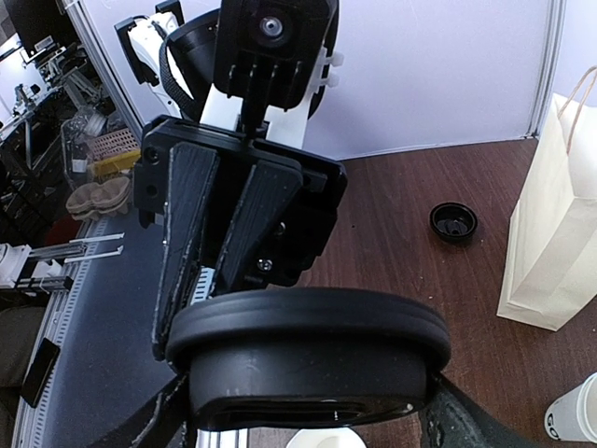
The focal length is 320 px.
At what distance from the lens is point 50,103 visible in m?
2.948

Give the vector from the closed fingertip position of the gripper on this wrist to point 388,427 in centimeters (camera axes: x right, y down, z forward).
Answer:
(11.3, 22.3, 26.2)

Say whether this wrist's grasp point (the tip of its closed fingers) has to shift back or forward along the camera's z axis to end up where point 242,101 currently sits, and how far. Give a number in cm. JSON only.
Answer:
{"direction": "forward", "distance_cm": 4.1}

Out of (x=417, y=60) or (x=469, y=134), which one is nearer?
(x=417, y=60)

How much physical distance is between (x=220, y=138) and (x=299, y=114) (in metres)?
0.040

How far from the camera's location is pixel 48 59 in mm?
2511

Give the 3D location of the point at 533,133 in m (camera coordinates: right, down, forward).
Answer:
(0.625, -0.239, 0.682)

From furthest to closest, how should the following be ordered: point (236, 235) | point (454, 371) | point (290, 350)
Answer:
1. point (454, 371)
2. point (236, 235)
3. point (290, 350)

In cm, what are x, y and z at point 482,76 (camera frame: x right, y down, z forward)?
(41.0, -33.3, 59.2)

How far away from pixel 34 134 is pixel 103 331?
3779mm

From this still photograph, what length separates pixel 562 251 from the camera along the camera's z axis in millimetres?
266

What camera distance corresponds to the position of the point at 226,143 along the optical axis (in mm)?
132

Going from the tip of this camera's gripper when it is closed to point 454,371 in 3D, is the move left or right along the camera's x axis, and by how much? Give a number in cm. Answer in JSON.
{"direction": "right", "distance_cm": 21.4}

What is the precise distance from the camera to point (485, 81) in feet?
1.979

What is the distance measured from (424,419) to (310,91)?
137 millimetres

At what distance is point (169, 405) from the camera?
2.75 inches

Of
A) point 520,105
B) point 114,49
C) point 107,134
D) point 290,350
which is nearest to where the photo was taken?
point 290,350

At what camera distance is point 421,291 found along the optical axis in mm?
475

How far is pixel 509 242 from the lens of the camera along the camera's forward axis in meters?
0.477

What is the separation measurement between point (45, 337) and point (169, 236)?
767 millimetres

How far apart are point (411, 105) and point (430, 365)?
683 mm

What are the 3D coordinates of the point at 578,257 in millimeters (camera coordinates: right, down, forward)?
(307, 39, 258)

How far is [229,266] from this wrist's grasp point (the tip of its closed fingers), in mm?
49

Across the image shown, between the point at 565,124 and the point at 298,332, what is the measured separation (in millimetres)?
409

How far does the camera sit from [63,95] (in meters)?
2.984

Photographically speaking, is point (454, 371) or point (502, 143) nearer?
point (454, 371)
